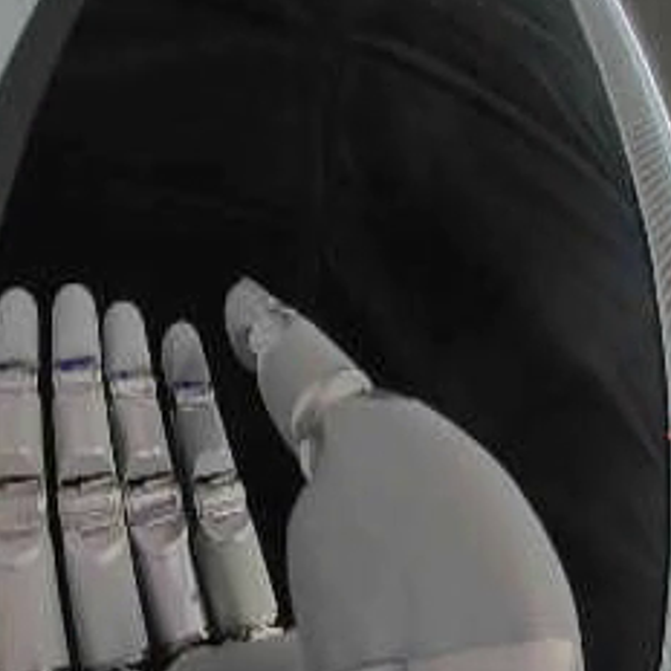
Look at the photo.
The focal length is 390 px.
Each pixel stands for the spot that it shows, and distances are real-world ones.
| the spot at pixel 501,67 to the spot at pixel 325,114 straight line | 80.8 centimeters |
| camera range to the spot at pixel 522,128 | 117.5 centimeters |
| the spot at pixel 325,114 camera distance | 84.6 centimeters |
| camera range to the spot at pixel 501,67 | 123.2 centimeters |
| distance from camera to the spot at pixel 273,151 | 75.6 centimeters |
